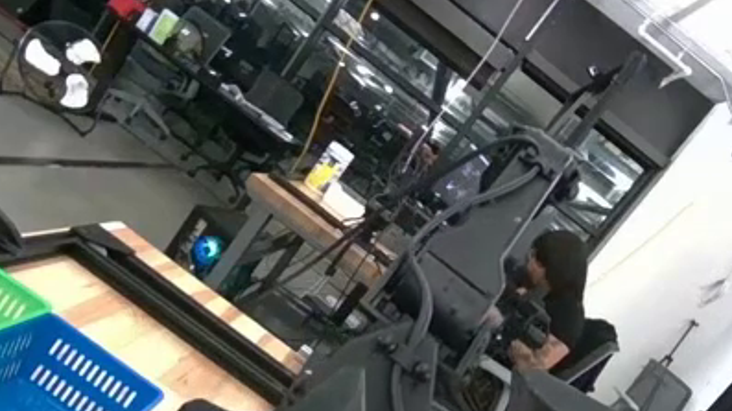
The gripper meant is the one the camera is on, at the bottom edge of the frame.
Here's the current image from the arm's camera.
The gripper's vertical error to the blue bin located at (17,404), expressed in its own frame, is 17.3cm down.
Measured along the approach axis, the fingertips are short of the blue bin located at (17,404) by 28.9cm.
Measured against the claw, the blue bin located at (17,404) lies left.
